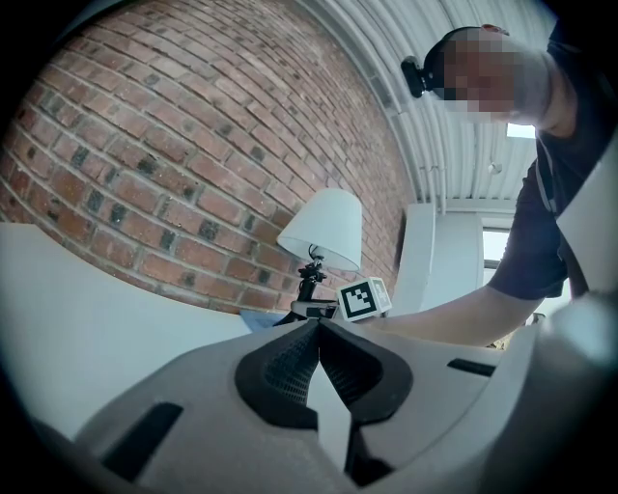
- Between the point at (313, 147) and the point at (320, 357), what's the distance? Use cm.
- 58 cm
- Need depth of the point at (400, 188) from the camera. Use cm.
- 129 cm
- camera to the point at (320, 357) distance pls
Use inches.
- 4 in
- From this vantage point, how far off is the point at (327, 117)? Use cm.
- 50 cm
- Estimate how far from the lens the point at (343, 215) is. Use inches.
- 12 in
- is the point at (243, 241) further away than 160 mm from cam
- Yes
